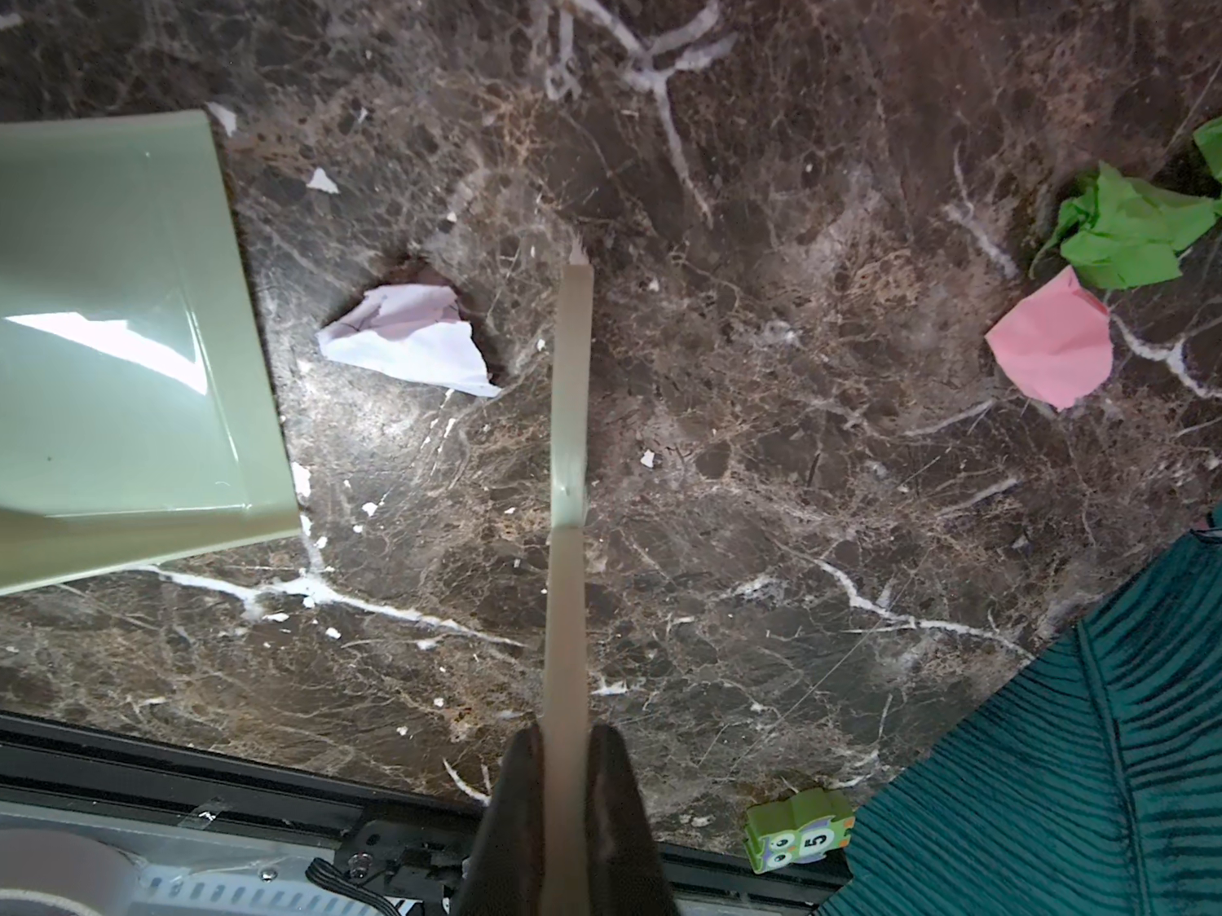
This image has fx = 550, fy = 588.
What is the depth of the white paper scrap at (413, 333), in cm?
18.1
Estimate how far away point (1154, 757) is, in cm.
34.0
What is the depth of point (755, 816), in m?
0.374
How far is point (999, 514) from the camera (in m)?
0.281
